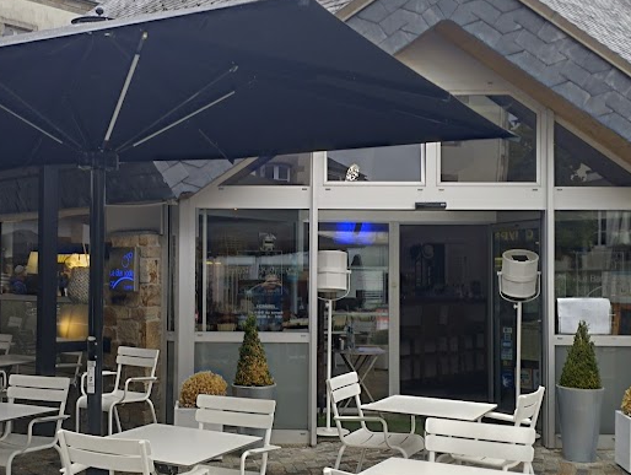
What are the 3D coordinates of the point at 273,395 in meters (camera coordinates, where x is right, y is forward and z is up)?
(-0.42, 8.54, -1.57)

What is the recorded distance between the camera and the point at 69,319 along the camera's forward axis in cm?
1030

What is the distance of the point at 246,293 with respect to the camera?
29.2 feet

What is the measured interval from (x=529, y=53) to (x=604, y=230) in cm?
197

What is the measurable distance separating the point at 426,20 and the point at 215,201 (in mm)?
2742

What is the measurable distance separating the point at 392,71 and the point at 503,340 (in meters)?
5.99

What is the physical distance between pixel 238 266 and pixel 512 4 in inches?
146

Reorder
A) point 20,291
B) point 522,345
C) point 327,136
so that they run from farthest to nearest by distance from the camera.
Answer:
point 20,291 → point 522,345 → point 327,136

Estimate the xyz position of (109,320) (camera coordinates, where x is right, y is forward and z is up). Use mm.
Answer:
(-2297, 9514, -932)

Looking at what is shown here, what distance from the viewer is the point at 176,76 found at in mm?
4897

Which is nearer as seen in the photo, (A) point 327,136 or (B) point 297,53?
(B) point 297,53

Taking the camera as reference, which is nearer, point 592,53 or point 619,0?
point 592,53

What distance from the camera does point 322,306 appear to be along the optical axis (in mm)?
9142

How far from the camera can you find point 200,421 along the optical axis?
18.2ft

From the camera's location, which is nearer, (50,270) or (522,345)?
(50,270)

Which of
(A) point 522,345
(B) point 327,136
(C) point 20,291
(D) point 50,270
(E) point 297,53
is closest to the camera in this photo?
(E) point 297,53

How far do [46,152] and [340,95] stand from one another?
265 centimetres

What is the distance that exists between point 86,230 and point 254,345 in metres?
3.13

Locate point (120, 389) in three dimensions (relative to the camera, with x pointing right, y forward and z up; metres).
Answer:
(-2.10, 9.17, -1.64)

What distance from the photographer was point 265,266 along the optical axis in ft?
29.4

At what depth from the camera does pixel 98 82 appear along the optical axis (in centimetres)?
490

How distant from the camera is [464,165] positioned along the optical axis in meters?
9.02

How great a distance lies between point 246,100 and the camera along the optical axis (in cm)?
541
